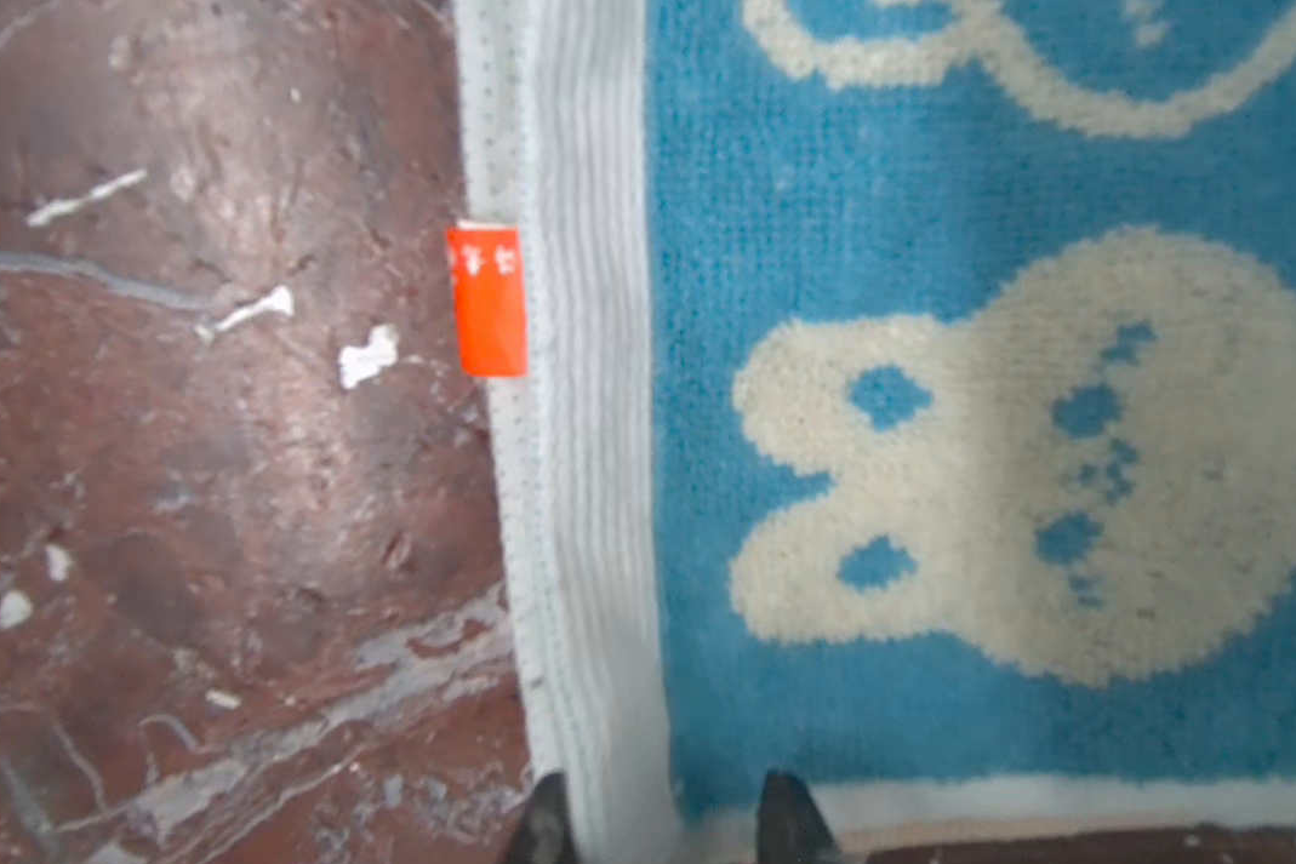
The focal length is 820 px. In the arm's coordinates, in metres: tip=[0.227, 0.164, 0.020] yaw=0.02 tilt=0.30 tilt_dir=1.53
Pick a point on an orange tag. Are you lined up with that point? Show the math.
Orange tag: pixel (491, 299)
Where the gripper would land: (650, 797)
Gap right in the image ≈ -0.018 m
Gap up in the image ≈ 0.054 m
Image right, in the arm's axes = (cos(yaw), sin(yaw)) = (cos(0.02), sin(0.02)) = (1.000, 0.020)
Image up, in the arm's axes = (-sin(yaw), cos(yaw)) = (-0.020, 1.000)
Move = gap right × image right + gap up × image up = -0.018 × (1.000, 0.020) + 0.054 × (-0.020, 1.000) = (-0.019, 0.054) m
Target = tip + move = (0.227, 0.164) + (-0.019, 0.054) = (0.208, 0.218) m
Length of the move = √((-0.019)² + 0.054²) = 0.057 m
Lined up (within 0.02 m)? 0.057 ≥ 0.02, so no
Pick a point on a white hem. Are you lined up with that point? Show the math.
White hem: pixel (609, 745)
Where the gripper would land: (650, 797)
Gap right in the image ≈ -0.005 m
Gap up in the image ≈ 0.007 m
Image right, in the arm's axes = (cos(yaw), sin(yaw)) = (cos(0.02), sin(0.02)) = (1.000, 0.020)
Image up, in the arm's axes = (-sin(yaw), cos(yaw)) = (-0.020, 1.000)
Move = gap right × image right + gap up × image up = -0.005 × (1.000, 0.020) + 0.007 × (-0.020, 1.000) = (-0.005, 0.007) m
Target = tip + move = (0.227, 0.164) + (-0.005, 0.007) = (0.222, 0.171) m
Length of the move = √((-0.005)² + 0.007²) = 0.009 m
Lined up (within 0.02 m)? 0.009 < 0.02, so yes
